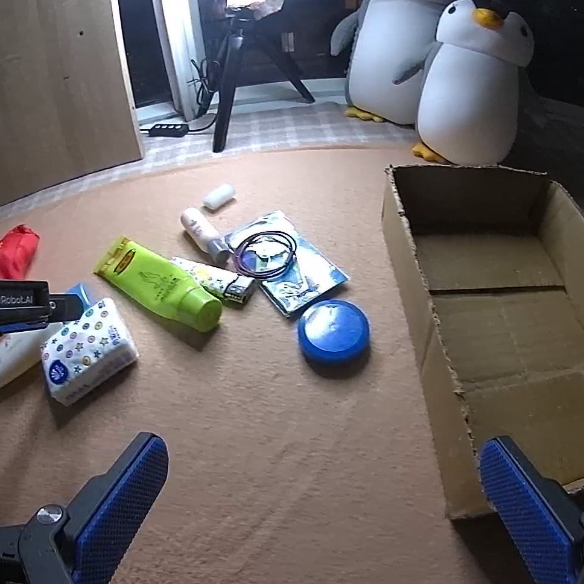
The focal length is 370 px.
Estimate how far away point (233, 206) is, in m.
0.359
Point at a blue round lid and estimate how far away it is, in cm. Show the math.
Pixel: (332, 328)
Edge pixels: (298, 331), (369, 331)
Span in pixels = 369 - 298 = 71 px
Real span ≈ 4.9 cm
Depth = focal length × real span / span in pixels = 370 × 4.9 / 71 = 25.5 cm
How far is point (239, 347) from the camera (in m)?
0.267
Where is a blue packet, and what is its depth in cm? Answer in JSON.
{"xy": [312, 277], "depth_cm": 29.4}
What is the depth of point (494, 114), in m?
0.317
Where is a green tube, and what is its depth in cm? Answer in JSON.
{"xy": [147, 277], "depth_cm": 28.9}
